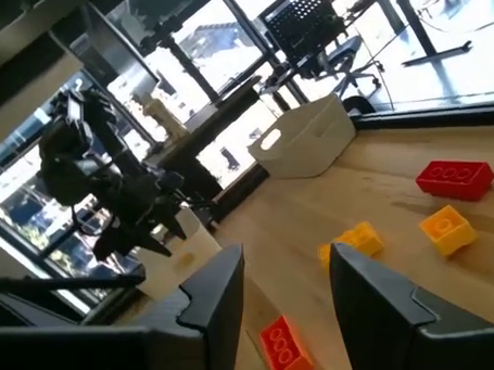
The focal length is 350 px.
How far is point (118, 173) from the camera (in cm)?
55.4
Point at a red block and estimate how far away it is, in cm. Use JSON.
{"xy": [452, 179], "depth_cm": 34.2}
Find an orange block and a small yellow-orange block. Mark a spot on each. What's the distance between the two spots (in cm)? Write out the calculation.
Orange block: at (288, 358), depth ~ 31.1 cm
Small yellow-orange block: at (447, 228), depth ~ 29.4 cm
Difference across the image ~ 17.7 cm
Depth difference = 31.1 - 29.4 = 1.7 cm
Straight-line distance = sqrt(difference across the image**2 + depth difference**2) = sqrt(17.7**2 + 1.7**2) = 17.8 cm
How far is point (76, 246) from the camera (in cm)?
335.6
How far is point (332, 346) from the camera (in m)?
0.309
